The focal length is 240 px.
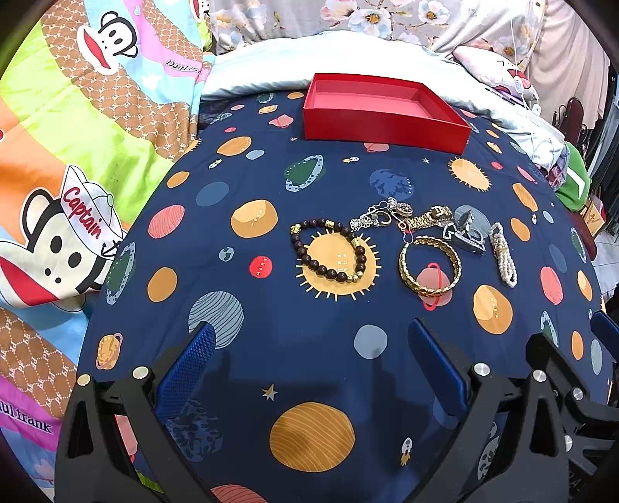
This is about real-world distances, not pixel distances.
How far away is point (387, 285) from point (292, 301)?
0.251 feet

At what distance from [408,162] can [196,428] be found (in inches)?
14.00

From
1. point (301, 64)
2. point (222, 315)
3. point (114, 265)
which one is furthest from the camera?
point (301, 64)

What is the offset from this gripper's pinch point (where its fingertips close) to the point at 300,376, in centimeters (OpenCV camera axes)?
(-0.6, 5.0, 1.5)

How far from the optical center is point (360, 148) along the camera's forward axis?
0.294m

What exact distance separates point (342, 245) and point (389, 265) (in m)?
0.044

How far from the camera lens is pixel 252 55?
67.7cm

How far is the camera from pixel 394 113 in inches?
10.14

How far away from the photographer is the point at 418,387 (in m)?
0.134

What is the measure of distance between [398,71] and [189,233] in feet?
2.270

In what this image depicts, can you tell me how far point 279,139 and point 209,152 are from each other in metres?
0.107

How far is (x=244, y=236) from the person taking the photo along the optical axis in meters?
0.215

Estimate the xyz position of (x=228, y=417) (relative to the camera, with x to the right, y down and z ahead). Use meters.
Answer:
(-0.055, 0.113, 0.127)

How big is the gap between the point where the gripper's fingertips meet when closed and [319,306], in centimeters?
4.5

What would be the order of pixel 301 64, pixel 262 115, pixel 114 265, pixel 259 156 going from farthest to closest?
pixel 301 64, pixel 262 115, pixel 259 156, pixel 114 265

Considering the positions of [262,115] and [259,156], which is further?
[262,115]

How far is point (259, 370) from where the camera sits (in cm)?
14.8

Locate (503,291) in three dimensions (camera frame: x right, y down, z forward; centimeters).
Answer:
(18.4, 3.8, 16.8)

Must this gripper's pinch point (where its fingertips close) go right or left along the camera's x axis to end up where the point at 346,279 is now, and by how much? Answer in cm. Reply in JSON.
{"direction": "right", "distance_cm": 2.9}

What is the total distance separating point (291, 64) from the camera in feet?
1.664

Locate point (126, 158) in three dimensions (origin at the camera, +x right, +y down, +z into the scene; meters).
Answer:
(-0.298, -0.152, 0.281)

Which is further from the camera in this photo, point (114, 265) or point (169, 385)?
point (114, 265)

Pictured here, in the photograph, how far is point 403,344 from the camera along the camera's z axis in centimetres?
15.4

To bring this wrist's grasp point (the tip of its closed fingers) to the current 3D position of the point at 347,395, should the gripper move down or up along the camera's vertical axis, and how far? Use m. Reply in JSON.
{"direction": "down", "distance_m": 0.061}

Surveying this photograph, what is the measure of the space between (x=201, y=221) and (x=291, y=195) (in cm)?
9.9

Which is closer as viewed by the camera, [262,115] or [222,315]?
[222,315]

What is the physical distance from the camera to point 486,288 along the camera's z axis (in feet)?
0.566
